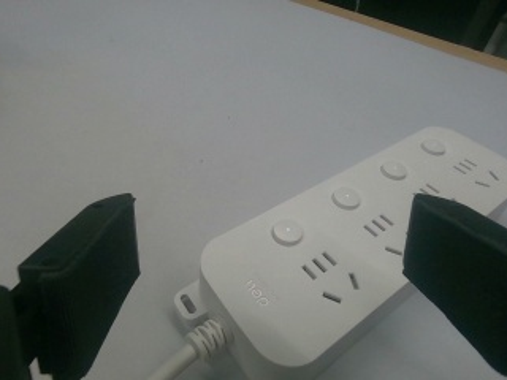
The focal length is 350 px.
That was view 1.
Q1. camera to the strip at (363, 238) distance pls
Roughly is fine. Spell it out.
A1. Seventeen centimetres.

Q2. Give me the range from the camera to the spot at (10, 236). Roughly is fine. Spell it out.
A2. Eighteen centimetres.

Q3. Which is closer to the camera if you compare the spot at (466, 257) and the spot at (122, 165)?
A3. The spot at (466, 257).

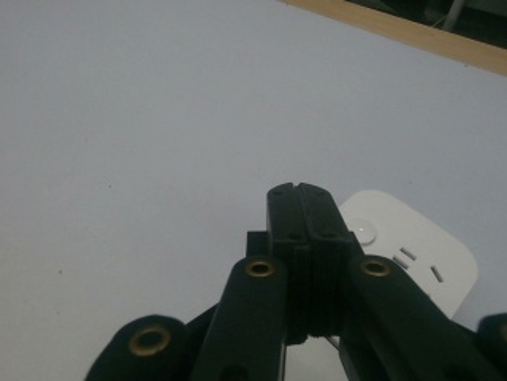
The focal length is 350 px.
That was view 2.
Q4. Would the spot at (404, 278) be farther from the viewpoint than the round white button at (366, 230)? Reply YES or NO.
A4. NO.

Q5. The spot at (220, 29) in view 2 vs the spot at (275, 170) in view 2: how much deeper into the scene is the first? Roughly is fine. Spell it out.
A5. Twelve centimetres.

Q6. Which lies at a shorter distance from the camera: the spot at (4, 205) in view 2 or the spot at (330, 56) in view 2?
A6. The spot at (4, 205) in view 2.

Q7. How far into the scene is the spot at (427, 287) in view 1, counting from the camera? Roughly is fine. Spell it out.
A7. Nine centimetres.

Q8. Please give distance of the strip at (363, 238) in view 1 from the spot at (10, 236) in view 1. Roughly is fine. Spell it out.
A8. Nineteen centimetres.

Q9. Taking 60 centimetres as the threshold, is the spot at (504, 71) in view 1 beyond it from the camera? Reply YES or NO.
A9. NO.

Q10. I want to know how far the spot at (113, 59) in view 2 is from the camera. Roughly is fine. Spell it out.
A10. Thirty-one centimetres.

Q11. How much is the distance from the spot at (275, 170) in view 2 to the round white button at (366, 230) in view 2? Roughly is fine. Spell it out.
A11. Eight centimetres.

